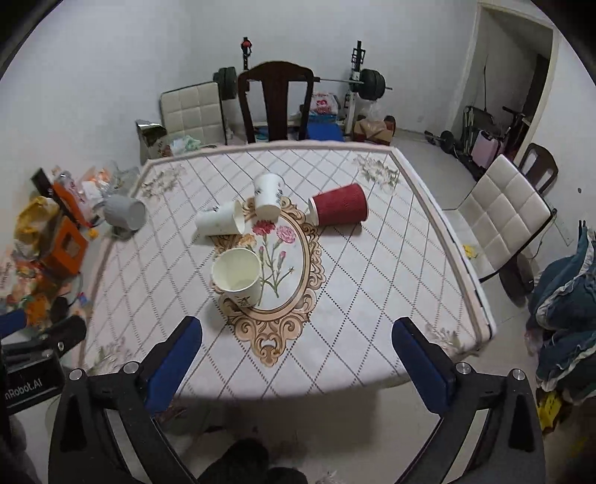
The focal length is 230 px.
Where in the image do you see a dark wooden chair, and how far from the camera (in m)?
(275, 104), 1.117 m

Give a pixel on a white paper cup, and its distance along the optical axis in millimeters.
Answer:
(238,275), 339 millimeters

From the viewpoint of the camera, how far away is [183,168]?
0.642 meters

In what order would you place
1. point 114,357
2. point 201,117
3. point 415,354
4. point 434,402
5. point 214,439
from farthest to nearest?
1. point 201,117
2. point 214,439
3. point 114,357
4. point 415,354
5. point 434,402

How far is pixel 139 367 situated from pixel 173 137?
5.328 ft

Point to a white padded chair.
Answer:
(503, 216)

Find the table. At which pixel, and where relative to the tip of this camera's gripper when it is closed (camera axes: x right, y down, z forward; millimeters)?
[372, 297], offset (142, 47, 281)

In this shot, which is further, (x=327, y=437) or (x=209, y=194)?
(x=327, y=437)

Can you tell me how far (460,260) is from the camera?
1.510 feet

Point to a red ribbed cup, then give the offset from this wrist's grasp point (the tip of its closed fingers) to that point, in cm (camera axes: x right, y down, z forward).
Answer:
[339,205], offset (8.6, -13.2, 32.3)

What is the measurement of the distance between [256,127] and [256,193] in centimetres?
205.5

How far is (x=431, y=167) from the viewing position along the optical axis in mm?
2089

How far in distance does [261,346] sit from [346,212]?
30.2cm

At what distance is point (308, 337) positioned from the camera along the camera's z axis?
0.367 meters

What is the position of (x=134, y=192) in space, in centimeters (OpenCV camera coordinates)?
(-51.1, -19.2, 57.7)

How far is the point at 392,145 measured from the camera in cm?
231.4

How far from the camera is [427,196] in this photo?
0.582 metres

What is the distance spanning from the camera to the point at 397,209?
54.8 centimetres

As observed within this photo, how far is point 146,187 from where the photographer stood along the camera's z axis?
0.592 m

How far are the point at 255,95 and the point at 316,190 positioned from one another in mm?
2065

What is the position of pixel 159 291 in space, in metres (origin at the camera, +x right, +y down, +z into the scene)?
(-0.272, 0.076, 0.394)

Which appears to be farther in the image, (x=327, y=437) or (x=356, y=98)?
(x=356, y=98)
